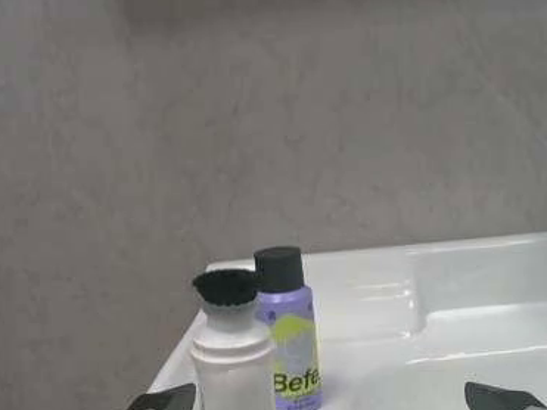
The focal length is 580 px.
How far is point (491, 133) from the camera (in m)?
0.584
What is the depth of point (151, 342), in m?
0.662
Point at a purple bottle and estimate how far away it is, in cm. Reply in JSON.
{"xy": [288, 334], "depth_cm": 41.1}
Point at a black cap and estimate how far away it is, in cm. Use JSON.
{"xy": [226, 288], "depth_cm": 26.5}
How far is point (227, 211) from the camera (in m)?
0.617
